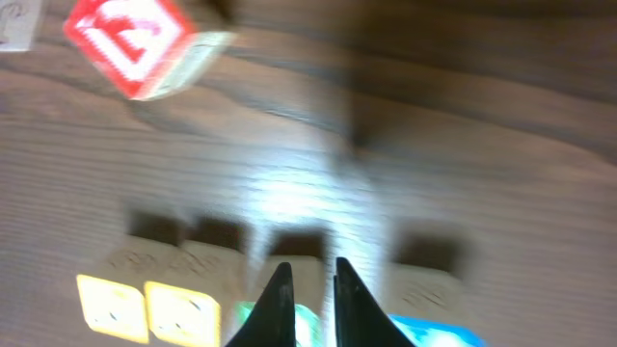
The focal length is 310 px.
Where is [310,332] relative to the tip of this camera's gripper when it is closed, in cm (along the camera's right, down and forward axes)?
(0.2, 2.8, 2.7)

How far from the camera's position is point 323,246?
0.138 m

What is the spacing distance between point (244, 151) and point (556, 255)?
0.130m

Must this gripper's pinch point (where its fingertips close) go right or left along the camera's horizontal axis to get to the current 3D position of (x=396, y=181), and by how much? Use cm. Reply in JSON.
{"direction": "right", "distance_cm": 3.6}

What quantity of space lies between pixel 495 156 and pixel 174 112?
0.406 feet

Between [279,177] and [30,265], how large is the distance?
0.529 ft

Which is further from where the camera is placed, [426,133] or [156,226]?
[156,226]

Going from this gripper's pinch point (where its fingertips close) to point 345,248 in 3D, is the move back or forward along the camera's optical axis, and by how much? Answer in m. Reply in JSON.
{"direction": "forward", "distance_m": 0.042}

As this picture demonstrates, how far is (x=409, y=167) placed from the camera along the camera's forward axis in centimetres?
11.9

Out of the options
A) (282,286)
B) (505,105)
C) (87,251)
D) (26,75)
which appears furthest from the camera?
(87,251)

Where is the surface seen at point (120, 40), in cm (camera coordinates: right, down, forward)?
(-5.3, -3.8, 8.8)

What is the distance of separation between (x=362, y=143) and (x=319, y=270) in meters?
0.060

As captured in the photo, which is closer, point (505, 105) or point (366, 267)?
point (505, 105)

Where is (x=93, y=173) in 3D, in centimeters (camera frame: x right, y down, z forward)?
(-9.9, 0.1, 14.5)

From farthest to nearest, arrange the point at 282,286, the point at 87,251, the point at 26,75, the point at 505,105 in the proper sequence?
the point at 87,251
the point at 26,75
the point at 505,105
the point at 282,286

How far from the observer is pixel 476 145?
4.39 inches

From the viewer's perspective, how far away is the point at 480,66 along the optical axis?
102 millimetres

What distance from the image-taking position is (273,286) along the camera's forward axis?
77 millimetres

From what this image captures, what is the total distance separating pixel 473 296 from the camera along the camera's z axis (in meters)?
0.134

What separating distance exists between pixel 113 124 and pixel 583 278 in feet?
0.666

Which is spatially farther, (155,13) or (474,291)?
(474,291)

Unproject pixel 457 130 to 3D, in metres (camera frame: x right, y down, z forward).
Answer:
(0.054, -0.015, 0.111)

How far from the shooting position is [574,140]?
0.347 feet

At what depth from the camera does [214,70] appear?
0.118 metres

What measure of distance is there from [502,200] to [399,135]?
47 mm

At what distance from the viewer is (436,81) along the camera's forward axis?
106 mm

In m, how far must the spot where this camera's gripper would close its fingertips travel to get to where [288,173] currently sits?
0.048
